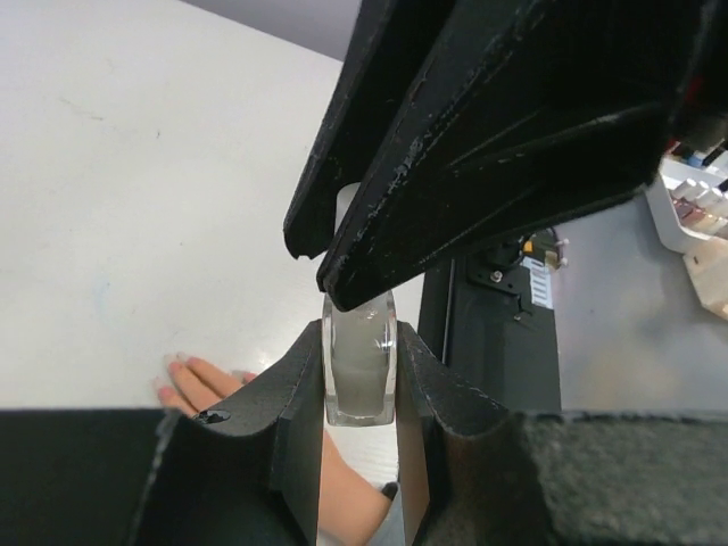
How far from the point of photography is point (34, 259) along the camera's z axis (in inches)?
15.76

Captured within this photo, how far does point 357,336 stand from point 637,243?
2.229ft

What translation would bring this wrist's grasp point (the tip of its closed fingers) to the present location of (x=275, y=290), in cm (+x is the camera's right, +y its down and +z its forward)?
(-9.0, -0.6, 30.4)

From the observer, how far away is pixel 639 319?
0.576 meters

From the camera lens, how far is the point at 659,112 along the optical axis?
90 mm

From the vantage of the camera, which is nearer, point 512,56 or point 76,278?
point 512,56

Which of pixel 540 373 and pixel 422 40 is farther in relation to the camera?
pixel 540 373

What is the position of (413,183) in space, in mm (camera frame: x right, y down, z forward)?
(9, -19, 88)

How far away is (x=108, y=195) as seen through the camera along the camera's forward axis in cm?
45.7

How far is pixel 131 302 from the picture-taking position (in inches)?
15.97

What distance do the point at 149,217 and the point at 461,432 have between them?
46.8cm

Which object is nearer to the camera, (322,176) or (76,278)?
(322,176)

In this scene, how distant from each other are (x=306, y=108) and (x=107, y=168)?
270 mm

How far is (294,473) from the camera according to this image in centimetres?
7.2

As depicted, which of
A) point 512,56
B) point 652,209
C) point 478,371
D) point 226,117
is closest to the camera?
point 512,56

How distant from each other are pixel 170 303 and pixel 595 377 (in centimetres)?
46.2

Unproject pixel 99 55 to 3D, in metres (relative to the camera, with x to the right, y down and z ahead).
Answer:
(-0.340, -0.286, 0.562)

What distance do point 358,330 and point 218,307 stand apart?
1.106 feet

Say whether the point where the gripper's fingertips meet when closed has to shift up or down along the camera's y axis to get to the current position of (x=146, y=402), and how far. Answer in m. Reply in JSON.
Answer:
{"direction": "down", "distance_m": 0.084}

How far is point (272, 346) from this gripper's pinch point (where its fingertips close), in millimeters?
289

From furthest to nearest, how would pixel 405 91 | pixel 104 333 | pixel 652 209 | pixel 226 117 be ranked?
1. pixel 652 209
2. pixel 226 117
3. pixel 104 333
4. pixel 405 91

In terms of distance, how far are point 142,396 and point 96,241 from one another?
165mm

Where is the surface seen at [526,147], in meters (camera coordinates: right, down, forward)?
(0.033, -0.027, 0.091)

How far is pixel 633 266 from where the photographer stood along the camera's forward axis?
0.627 m

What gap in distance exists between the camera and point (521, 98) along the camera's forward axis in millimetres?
87

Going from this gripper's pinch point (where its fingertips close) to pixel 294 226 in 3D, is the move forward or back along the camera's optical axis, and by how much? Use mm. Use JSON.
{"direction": "back", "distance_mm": 41}

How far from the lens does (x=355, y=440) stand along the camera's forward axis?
1.298ft
